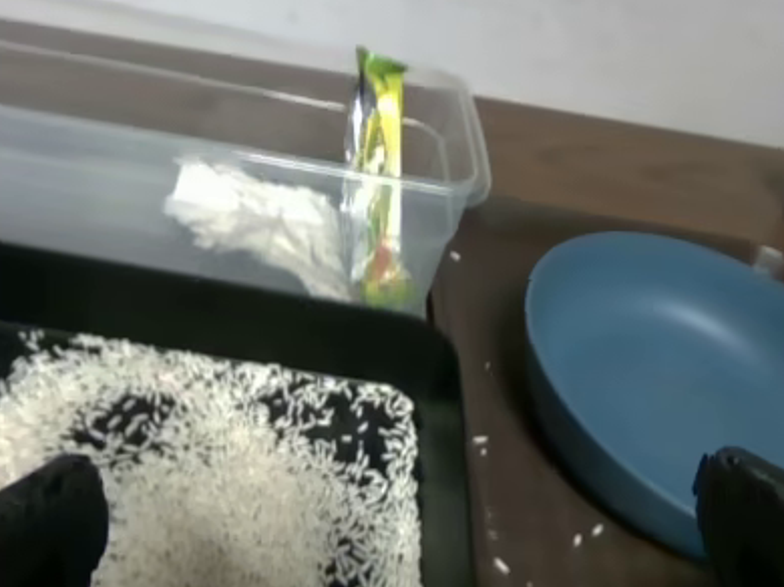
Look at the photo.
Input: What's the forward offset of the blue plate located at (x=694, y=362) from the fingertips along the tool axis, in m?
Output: 0.238
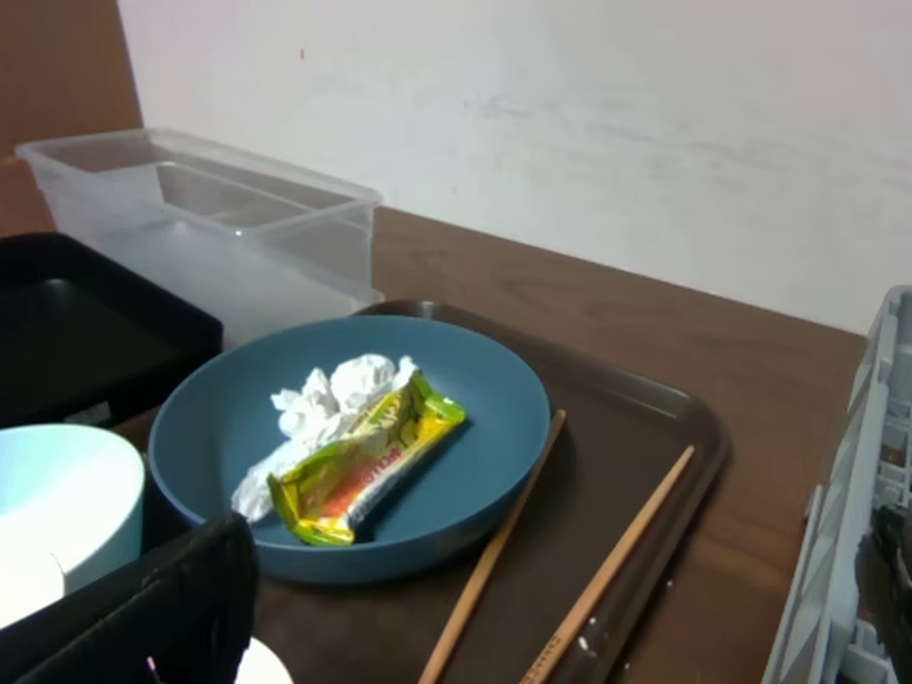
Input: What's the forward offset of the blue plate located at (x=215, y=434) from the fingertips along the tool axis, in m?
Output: 0.212
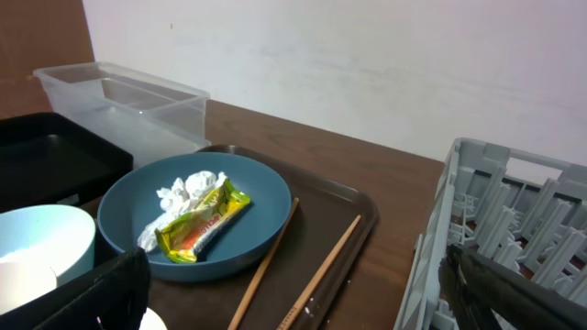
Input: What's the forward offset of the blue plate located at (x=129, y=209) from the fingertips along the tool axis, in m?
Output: 0.212
